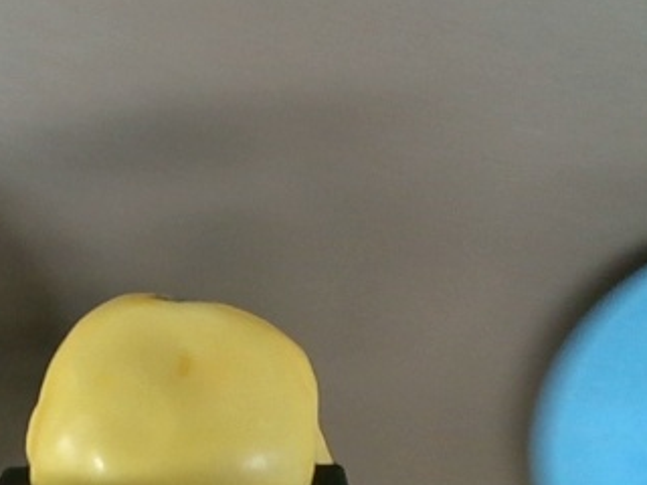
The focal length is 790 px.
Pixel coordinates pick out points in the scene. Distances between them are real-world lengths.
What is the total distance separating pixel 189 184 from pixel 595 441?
20.6 centimetres

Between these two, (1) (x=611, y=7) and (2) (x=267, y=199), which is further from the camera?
(2) (x=267, y=199)

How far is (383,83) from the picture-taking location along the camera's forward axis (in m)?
0.329

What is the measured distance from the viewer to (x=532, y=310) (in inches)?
13.59

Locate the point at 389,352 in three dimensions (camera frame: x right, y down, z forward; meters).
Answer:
(0.028, 0.049, 0.360)

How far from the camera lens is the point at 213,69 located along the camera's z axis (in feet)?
1.106

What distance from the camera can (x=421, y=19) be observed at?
1.052 feet

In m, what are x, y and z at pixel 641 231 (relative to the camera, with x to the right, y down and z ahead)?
(0.126, -0.005, 0.331)

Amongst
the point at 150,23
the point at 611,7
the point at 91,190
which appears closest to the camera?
the point at 611,7

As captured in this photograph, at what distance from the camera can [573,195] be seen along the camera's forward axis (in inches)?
13.03

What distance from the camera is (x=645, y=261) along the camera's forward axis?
0.333m

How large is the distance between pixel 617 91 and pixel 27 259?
27.4 cm

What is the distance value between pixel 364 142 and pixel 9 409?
232 millimetres

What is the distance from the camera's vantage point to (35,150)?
0.357 metres

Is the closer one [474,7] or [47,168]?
[474,7]

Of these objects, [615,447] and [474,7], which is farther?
[615,447]

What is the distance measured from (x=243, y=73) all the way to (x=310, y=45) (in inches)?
1.23

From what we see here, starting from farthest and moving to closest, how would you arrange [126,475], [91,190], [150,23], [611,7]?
1. [91,190]
2. [150,23]
3. [611,7]
4. [126,475]

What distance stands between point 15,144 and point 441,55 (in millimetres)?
200

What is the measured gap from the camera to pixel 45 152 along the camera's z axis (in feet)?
1.172

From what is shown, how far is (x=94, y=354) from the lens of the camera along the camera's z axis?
0.485 feet

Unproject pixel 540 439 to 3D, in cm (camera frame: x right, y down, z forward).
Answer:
(9.0, 8.3, 34.5)

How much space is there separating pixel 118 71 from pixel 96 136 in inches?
1.26
